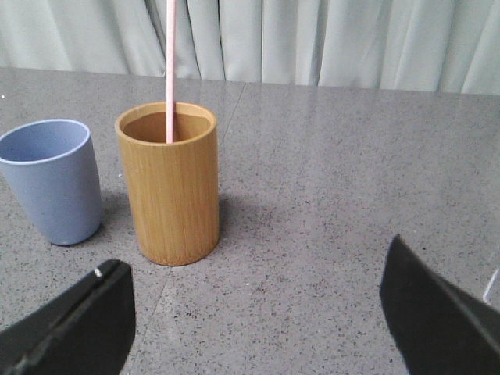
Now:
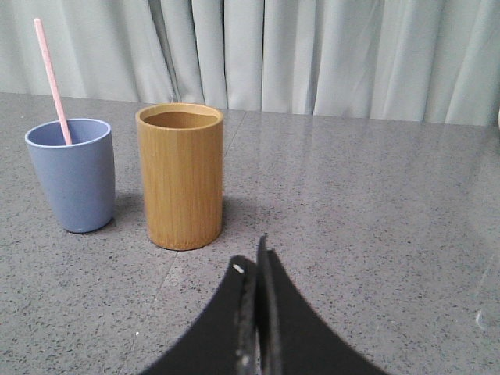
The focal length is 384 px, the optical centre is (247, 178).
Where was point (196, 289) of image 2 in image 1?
[192, 316]
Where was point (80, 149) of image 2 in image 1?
[55, 164]
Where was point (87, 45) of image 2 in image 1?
[67, 13]
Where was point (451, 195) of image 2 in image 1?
[470, 186]
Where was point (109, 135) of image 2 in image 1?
[89, 141]
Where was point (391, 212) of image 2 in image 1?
[403, 209]
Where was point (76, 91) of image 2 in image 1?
[60, 63]
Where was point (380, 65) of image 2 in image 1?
[392, 29]
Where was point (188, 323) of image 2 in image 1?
[183, 360]
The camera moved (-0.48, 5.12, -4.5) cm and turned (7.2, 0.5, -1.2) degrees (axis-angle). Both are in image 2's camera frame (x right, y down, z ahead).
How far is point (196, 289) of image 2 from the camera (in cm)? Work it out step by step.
In image 1: (192, 316)
Lens distortion: small
With the camera's turn undone = (192, 316) rotated by (-7.2, -0.5, 1.2) degrees = (182, 372)
Parallax in y = 372 - 289 = 83 px
Pixels from centre = 372 - 178 = 194 px
Depth = (focal length × move down - pixels from centre × move ahead) / parallax = (384 × 5.12 - 194 × (-4.5)) / 83 = (1966.08 - (-873)) / 83 = 2839.08 / 83 = 34.2 cm
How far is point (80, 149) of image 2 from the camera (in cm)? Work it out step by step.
In image 1: (55, 164)
Lens distortion: small
With the camera's turn undone = (55, 164) rotated by (-7.2, -0.5, 1.2) degrees = (50, 208)
Parallax in y = 208 - 149 = 59 px
Pixels from centre = 208 - 178 = 30 px
Depth = (focal length × move down - pixels from centre × move ahead) / parallax = (384 × 5.12 - 30 × (-4.5)) / 59 = (1966.08 - (-135)) / 59 = 2101.08 / 59 = 35.6 cm
